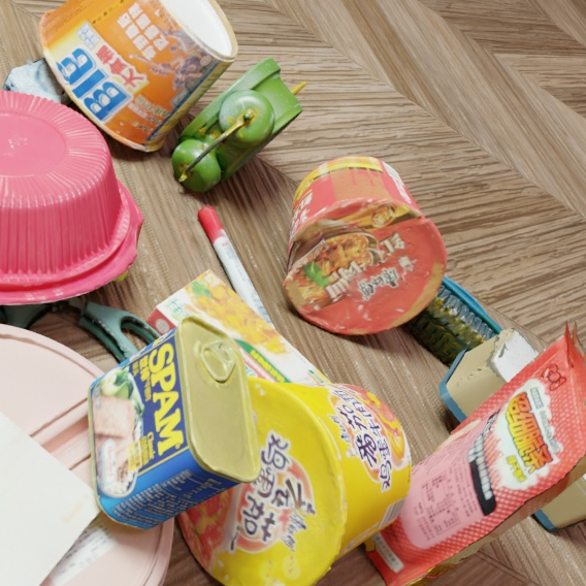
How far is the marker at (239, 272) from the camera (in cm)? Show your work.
Edges: (207, 205), (266, 321)
Physical size across the line of sight: about 11.1 cm
Size in pixels = sqrt((266 - 207)^2 + (321 - 205)^2) = 130 px
Focal length: about 950 px
Depth = focal length * physical size / size in pixels = 950 * 11.1 / 130 = 81.1 cm
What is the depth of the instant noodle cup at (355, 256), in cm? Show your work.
Edges: (365, 155), (365, 335)
Physical size across the line of sight: about 15.8 cm
Size in pixels = 335 - 155 = 180 px
Depth = focal length * physical size / size in pixels = 950 * 15.8 / 180 = 83.4 cm
